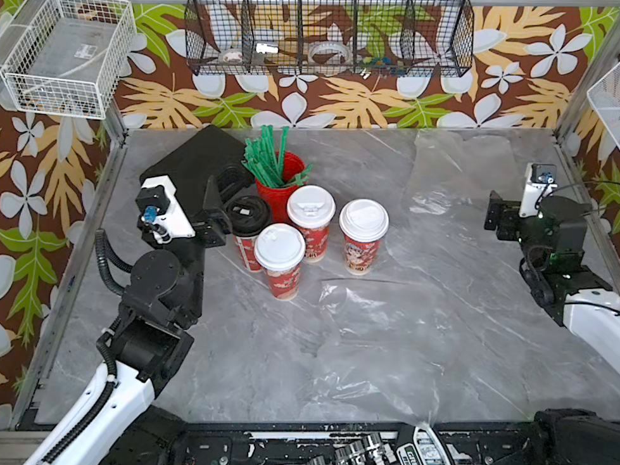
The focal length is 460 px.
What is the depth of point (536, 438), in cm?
67.5
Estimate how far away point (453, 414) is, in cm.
80.8
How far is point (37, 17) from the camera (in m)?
0.855
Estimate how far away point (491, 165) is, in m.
1.112
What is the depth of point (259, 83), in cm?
116.3
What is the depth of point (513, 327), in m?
0.903
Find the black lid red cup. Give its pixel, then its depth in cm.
(245, 215), 84.9 cm
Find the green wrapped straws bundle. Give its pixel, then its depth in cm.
(267, 163), 97.0 cm
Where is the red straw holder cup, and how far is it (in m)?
(292, 163), 0.981 m
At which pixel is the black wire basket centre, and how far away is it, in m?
(363, 22), 0.974 m
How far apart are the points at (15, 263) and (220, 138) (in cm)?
50.0
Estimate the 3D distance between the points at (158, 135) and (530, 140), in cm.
98.0
